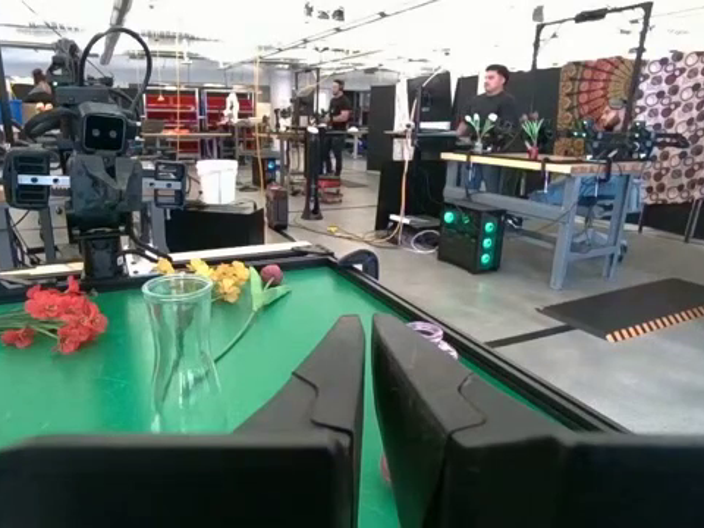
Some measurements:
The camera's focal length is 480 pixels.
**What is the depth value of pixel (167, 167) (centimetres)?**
about 56.0 centimetres

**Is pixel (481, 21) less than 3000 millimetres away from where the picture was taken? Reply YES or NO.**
NO

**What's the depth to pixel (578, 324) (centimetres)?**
about 271.5 centimetres

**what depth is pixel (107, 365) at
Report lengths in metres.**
about 0.471 metres

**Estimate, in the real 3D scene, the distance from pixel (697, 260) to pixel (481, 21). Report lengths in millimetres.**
about 2872 millimetres

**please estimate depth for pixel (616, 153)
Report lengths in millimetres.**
about 3362 millimetres

